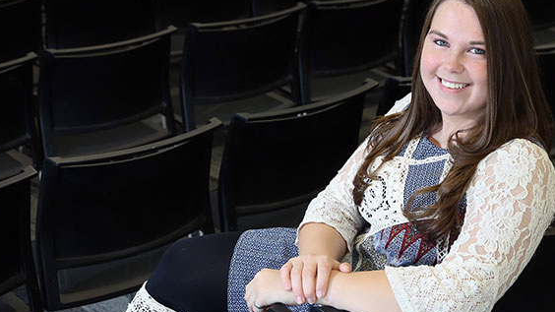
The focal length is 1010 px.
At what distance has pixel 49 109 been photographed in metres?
3.96

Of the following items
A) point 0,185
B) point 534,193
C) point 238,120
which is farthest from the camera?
point 238,120

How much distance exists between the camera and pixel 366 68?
184 inches

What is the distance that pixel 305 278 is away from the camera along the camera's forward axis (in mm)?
2107

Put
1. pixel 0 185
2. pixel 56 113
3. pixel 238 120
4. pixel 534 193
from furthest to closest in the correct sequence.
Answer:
1. pixel 56 113
2. pixel 238 120
3. pixel 0 185
4. pixel 534 193

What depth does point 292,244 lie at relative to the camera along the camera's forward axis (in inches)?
97.3

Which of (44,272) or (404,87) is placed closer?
(44,272)

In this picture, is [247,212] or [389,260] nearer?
[389,260]

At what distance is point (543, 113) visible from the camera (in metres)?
2.25

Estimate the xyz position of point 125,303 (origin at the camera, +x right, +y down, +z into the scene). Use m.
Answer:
(-0.57, 0.55, 3.79)

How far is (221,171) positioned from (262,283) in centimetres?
107

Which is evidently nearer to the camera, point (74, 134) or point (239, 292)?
point (239, 292)

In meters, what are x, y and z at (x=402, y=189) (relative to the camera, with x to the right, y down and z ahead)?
(0.29, 0.08, 2.35)

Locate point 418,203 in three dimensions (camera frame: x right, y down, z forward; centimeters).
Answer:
(32, 11, 229)

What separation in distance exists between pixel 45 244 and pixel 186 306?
2.16 feet

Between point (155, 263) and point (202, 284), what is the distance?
30.6 inches

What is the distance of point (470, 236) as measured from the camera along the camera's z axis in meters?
2.04

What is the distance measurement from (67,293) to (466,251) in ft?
4.54

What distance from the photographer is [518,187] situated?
6.81ft

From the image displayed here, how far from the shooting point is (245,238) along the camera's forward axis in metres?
2.47

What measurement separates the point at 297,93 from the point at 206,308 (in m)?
2.26

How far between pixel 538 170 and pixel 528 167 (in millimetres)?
24

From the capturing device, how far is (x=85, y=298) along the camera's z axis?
2.95 metres
